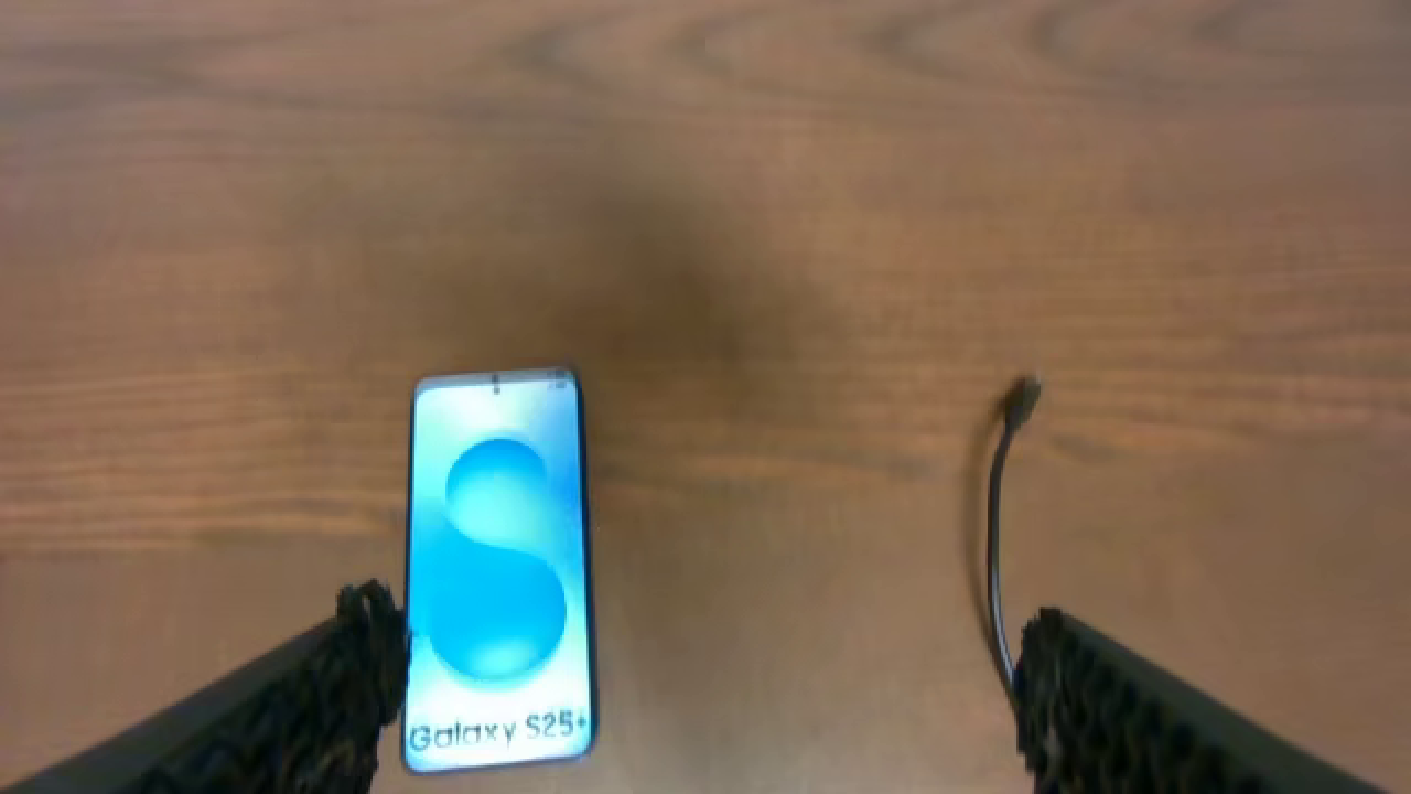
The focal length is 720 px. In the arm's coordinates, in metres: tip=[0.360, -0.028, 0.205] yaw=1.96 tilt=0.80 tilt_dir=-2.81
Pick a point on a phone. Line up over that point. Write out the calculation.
Phone: at (501, 684)
Where the gripper would land: (675, 653)
Error right in the picture ~ -0.068 m
Error up in the picture ~ -0.012 m
Picture right, in the arm's axes = (cos(yaw), sin(yaw)) = (cos(1.96), sin(1.96)) = (-0.379, 0.925)
Picture up, in the arm's axes = (-sin(yaw), cos(yaw)) = (-0.925, -0.379)
Move = error right * picture right + error up * picture up = -0.068 * (-0.379, 0.925) + (-0.012) * (-0.925, -0.379) = (0.037, -0.058) m
Goal = tip + move = (0.360, -0.028) + (0.037, -0.058) = (0.397, -0.086) m
Length of the move = sqrt(0.037**2 + (-0.058)**2) = 0.069 m
Lined up before moving (within 0.02 m)? 0.069 >= 0.02, so no
